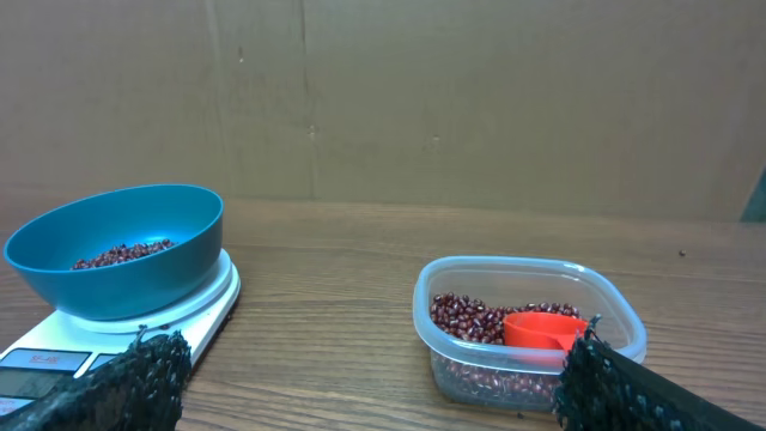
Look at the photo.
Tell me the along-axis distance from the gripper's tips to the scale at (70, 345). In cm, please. roughly 17.2 centimetres
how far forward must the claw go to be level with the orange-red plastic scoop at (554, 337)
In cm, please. roughly 13.4 centimetres
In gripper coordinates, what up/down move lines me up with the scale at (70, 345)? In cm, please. down: 16.2 centimetres
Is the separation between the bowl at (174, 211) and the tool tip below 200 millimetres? no
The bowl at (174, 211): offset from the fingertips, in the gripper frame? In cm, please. left: 23.0 centimetres, down: 10.4 centimetres, forward: 31.8 centimetres
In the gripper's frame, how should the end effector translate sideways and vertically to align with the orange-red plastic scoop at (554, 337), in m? right: 0.118 metres, down: 0.114 metres
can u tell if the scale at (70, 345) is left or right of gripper left
